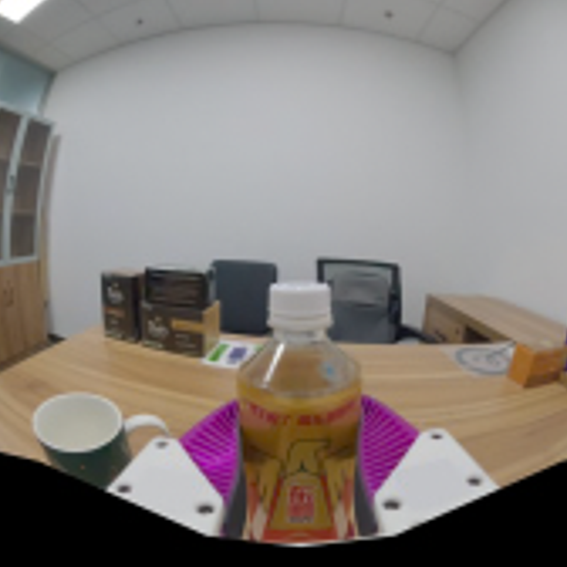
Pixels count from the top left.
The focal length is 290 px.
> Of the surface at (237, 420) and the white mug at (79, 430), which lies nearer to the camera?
Comparing the surface at (237, 420) with the white mug at (79, 430), the nearer to the camera is the surface at (237, 420).
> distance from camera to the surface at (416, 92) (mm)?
The surface at (416, 92) appears at a camera distance of 1510 mm.
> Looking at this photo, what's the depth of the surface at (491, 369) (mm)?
The camera depth at the surface at (491, 369) is 502 mm.
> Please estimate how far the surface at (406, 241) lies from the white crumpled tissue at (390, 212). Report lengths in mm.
I can't answer that: there isn't a white crumpled tissue in the photo.
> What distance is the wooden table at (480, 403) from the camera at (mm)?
By my estimate, the wooden table at (480, 403) is 380 mm from the camera.
